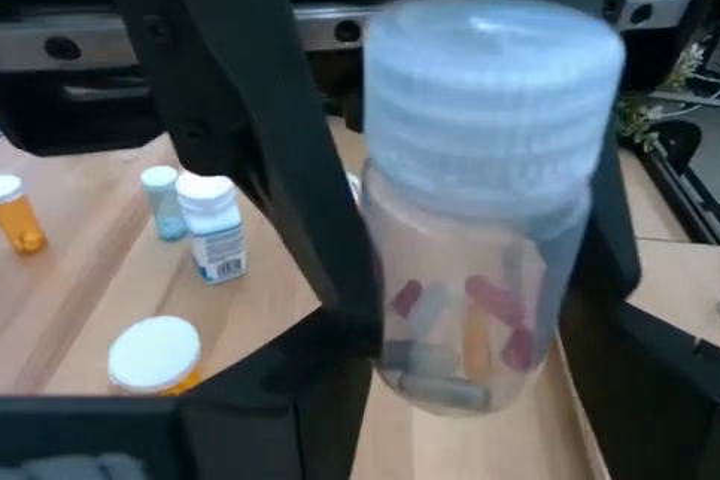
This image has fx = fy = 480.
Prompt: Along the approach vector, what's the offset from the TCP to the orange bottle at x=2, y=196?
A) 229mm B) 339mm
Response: A)

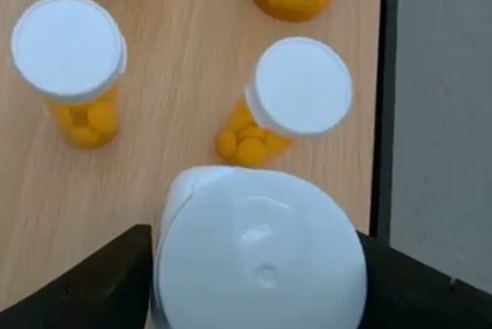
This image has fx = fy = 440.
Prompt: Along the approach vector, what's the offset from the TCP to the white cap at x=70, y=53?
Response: 12mm

